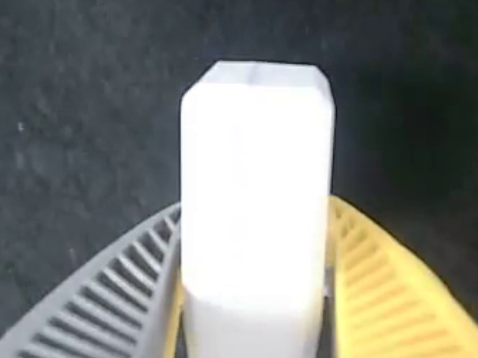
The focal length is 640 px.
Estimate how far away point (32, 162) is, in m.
0.135
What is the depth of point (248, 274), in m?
0.106
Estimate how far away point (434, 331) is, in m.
0.092
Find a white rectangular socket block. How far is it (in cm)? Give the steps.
Position in the image: (255, 141)
Endpoints: (181, 237), (325, 237)
Apparent size = 325 - 181 = 144 px
True size ≈ 2.3 cm
Depth = focal length · true size / apparent size = 640 · 2.3 / 144 = 10.2 cm
